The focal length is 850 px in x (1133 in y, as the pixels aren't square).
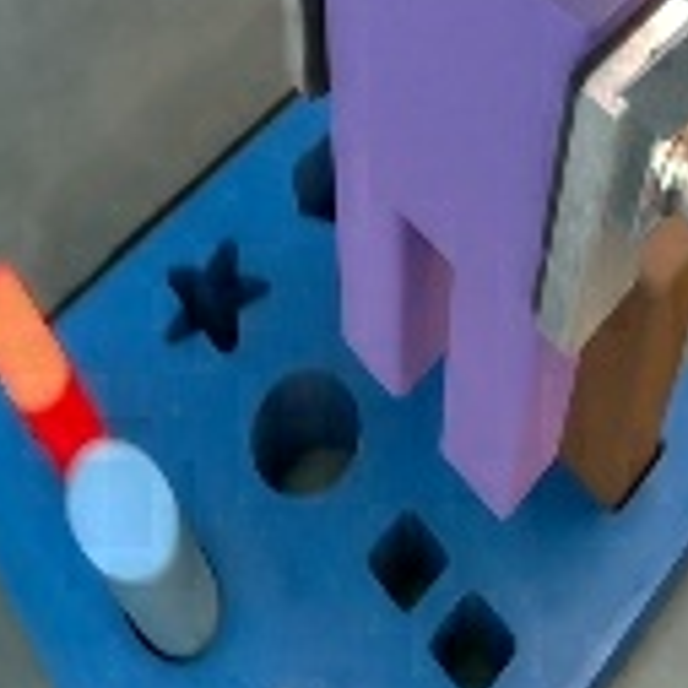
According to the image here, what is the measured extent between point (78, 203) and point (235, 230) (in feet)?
0.33

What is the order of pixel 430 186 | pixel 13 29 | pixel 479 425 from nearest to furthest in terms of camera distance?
pixel 430 186 < pixel 479 425 < pixel 13 29

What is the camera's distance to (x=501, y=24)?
0.397 feet

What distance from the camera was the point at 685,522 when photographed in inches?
11.47

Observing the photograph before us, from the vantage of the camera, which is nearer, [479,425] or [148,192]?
[479,425]

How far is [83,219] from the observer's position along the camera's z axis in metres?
0.43

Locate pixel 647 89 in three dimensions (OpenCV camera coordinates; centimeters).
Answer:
(3.9, -2.4, 10.5)

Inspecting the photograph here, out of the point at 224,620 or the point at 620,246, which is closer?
the point at 620,246

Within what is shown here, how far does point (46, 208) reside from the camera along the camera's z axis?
42.1 cm

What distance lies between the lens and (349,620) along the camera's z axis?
0.962 ft

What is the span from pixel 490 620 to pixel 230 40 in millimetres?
272

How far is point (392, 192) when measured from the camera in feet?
0.55

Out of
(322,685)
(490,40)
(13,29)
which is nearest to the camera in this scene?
(490,40)

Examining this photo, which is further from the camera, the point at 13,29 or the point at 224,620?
the point at 13,29

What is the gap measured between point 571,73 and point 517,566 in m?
0.20

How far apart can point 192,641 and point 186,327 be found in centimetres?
11.0

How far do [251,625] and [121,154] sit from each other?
0.21 m

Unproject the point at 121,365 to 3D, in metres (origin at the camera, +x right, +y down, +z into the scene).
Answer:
(-0.090, 0.007, 0.351)

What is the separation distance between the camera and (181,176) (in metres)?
0.45

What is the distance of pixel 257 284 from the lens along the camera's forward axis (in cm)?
36.2

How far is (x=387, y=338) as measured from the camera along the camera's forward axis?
0.652ft

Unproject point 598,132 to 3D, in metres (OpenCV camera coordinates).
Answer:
(0.034, -0.021, 0.110)

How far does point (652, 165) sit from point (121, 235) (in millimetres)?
359
